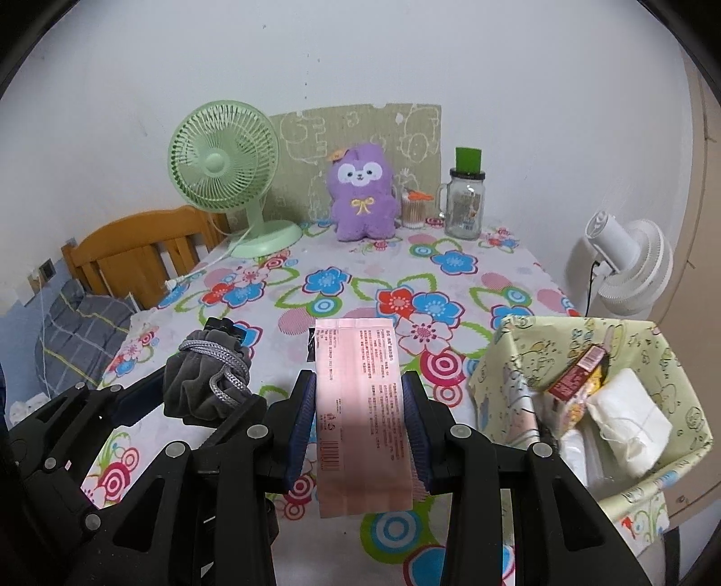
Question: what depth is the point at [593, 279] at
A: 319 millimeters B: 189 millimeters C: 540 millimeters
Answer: C

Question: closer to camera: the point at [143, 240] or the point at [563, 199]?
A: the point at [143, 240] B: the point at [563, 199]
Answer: B

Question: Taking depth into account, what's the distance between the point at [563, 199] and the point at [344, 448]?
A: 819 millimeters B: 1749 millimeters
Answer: A

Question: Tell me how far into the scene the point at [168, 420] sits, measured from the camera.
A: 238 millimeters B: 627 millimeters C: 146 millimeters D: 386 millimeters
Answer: A

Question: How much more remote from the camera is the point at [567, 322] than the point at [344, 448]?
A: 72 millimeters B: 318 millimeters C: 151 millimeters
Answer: A

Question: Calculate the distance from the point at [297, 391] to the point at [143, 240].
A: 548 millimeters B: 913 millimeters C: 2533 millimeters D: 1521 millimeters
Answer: B

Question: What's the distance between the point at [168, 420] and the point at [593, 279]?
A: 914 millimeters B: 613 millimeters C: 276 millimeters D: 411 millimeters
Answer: A

